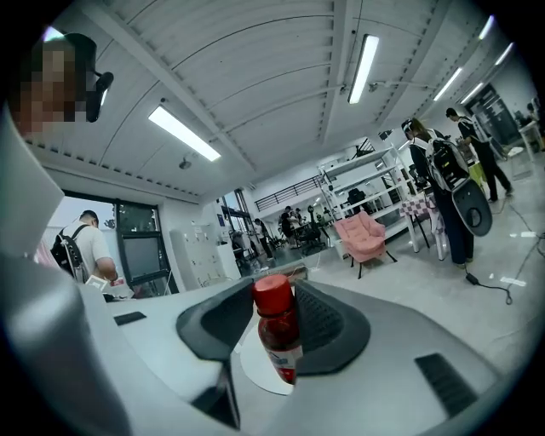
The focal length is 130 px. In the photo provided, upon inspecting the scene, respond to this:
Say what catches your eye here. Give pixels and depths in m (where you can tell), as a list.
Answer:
- pink armchair [364,235]: 1.969 m
- small bottle [277,328]

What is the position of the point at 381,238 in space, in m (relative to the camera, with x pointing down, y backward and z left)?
(0.315, -1.566, -1.604)

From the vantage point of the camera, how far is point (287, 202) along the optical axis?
6135 millimetres

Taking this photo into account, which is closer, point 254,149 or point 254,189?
point 254,149

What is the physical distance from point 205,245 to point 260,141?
2.724 meters

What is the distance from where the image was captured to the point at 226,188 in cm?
370.4

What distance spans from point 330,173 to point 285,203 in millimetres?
3506

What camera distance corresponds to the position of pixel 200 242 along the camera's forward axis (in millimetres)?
2739

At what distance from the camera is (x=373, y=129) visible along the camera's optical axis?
9.207 feet

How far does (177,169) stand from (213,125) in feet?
4.884

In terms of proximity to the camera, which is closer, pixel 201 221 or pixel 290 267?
pixel 290 267

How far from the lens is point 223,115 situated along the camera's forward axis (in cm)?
166.4

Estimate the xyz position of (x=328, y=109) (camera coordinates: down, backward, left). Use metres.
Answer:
(-2.136, -2.007, -1.087)

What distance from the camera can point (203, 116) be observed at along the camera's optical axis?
1.328 m

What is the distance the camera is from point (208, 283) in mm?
2364

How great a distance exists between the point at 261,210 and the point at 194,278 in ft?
14.880

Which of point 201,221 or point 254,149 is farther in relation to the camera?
point 201,221

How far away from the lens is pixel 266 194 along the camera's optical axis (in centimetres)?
640.1
